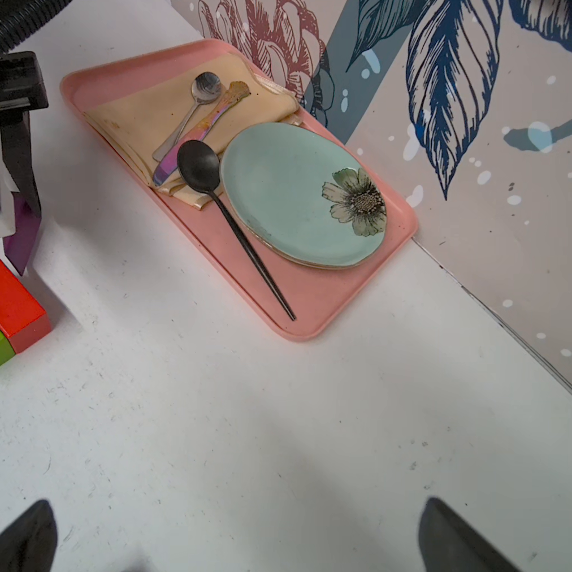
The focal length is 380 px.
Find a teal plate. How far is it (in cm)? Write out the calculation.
Location: (304, 195)
Opposite edges: (234, 139), (373, 252)
Span in pixels = sqrt((373 - 234)**2 + (252 - 139)**2) = 179 px
Actual span ~ 19.3 cm
Distance = focal length * actual span / span in pixels = 380 * 19.3 / 179 = 41.0 cm
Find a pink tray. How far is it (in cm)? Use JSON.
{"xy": [319, 292], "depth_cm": 38.5}
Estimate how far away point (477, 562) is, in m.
0.07
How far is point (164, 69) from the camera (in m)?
0.49
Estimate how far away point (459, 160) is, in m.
0.43
